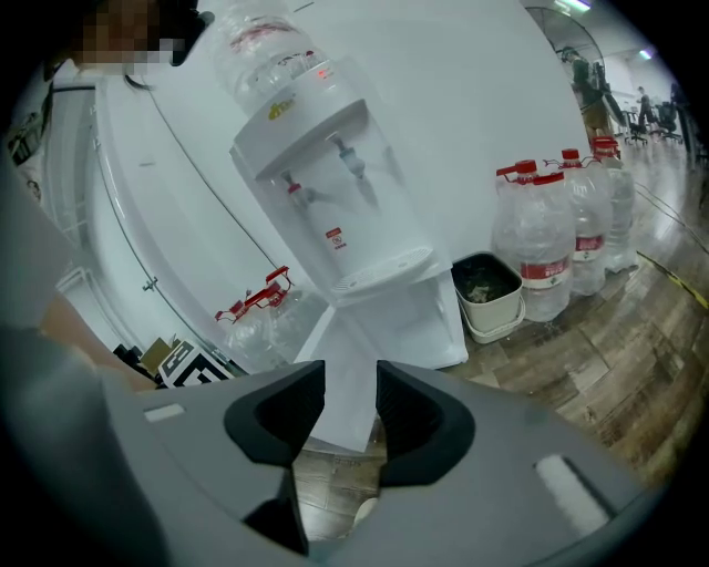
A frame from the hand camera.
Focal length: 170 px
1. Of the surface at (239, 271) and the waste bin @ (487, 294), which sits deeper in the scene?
the surface at (239, 271)
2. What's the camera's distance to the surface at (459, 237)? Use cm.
54.9 cm
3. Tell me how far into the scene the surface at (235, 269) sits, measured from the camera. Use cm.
68.3 cm
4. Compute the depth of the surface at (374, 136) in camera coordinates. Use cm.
23.0 cm
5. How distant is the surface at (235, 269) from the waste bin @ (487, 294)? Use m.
1.018 m
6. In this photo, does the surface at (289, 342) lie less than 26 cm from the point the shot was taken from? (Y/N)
N
